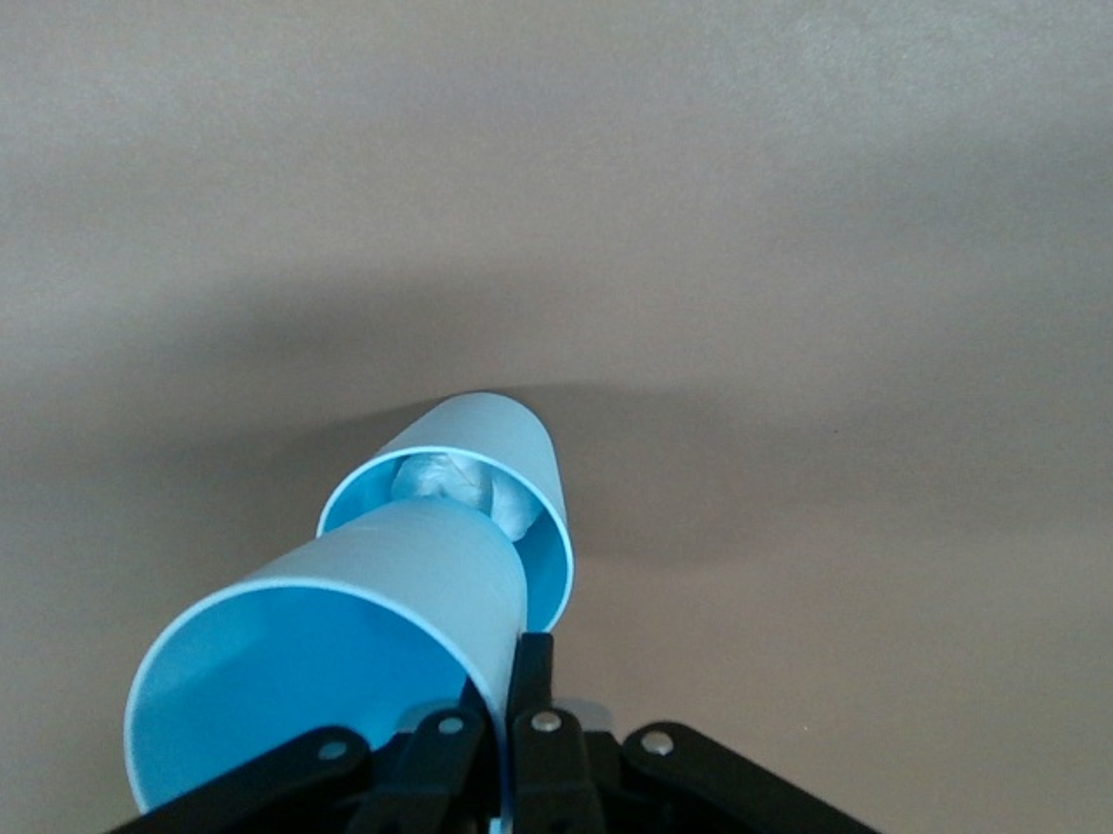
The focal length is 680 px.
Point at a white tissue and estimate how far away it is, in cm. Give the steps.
Position in the image: (461, 478)
Opposite edges: (400, 467), (538, 516)
Span in the image = √((538 - 400)² + (516 - 467)²) = 146 px
Actual span ≈ 4.9 cm
Depth = focal length × actual span / span in the image = 680 × 4.9 / 146 = 22.8 cm
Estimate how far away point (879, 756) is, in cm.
31.9
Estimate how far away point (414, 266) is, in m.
0.252
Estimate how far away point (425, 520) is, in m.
0.158
